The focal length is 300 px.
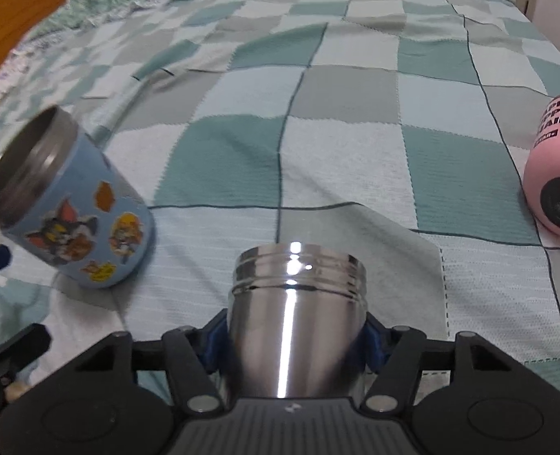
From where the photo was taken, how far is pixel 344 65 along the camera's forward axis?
0.967 ft

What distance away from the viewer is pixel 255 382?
9.2 cm

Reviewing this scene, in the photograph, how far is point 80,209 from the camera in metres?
0.138

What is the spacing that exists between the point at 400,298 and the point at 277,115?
183 millimetres

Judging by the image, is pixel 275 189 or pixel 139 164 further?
pixel 139 164

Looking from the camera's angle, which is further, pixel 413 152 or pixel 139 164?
pixel 139 164

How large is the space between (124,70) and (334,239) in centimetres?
44.9

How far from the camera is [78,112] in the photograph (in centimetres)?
35.3

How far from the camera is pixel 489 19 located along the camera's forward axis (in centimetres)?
33.9

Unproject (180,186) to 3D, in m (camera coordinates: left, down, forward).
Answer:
(0.077, -0.032, 0.226)

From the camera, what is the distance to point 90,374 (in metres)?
0.059

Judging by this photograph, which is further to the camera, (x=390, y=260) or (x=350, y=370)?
(x=390, y=260)

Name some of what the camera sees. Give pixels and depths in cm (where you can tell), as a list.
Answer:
- bedspread (333, 132): 23.4 cm
- plain steel cup (297, 315): 9.9 cm
- wooden headboard (12, 26)

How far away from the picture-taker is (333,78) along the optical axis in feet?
0.923

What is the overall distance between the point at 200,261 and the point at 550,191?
0.239 m

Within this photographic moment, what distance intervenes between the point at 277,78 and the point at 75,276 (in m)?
0.263

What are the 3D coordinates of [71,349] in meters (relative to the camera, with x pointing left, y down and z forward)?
(0.146, 0.081, 0.161)

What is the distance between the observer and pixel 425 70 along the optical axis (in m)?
0.277
